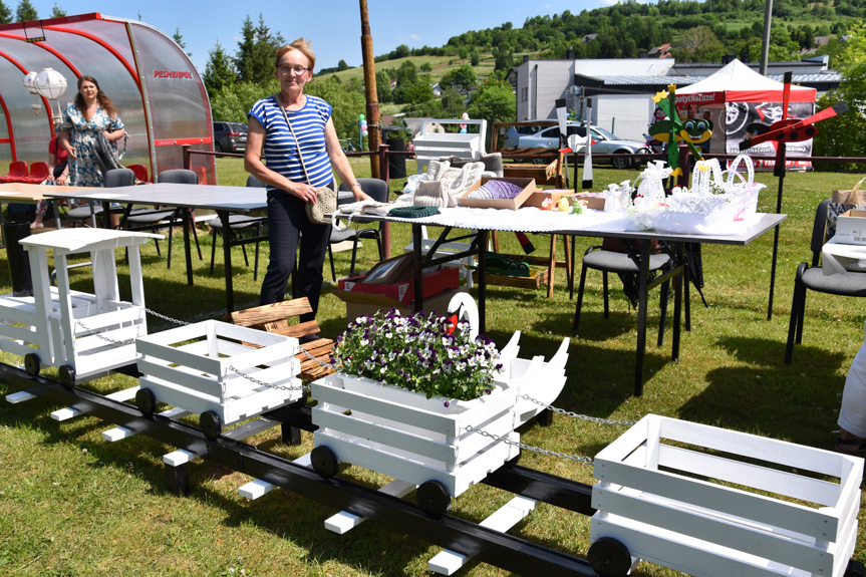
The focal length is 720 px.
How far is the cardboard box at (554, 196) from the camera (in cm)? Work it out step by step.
Edge pixels: (522, 203), (574, 190)
Physical size ≈ 34.8 cm
Size in pixels = √((574 − 522)² + (203 − 190)²) = 54 px
Depth = focal length × physical size / size in pixels = 720 × 34.8 / 54 = 464.0 cm
